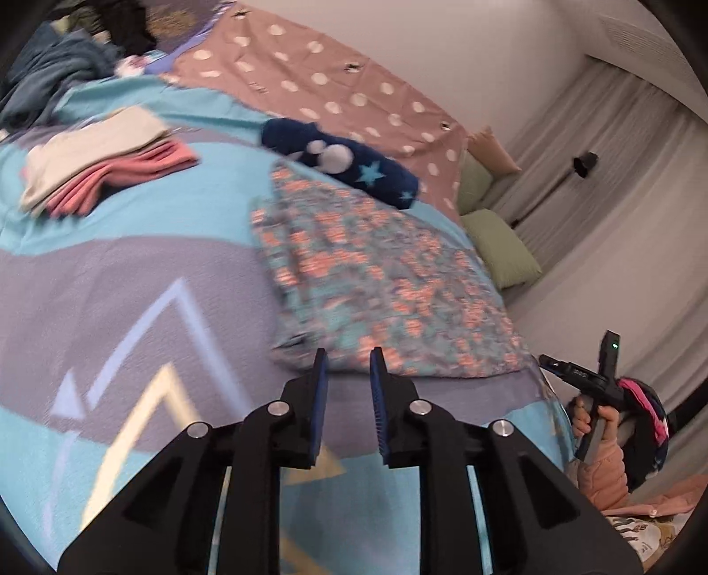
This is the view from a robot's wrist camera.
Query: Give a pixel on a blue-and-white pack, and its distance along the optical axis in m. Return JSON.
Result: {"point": null, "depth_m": null}
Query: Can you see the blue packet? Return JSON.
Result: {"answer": false}
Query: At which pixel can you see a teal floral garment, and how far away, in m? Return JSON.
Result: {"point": [381, 283], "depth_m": 0.273}
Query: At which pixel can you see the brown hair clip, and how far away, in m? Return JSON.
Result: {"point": null, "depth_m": null}
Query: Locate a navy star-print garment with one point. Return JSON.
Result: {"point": [341, 164]}
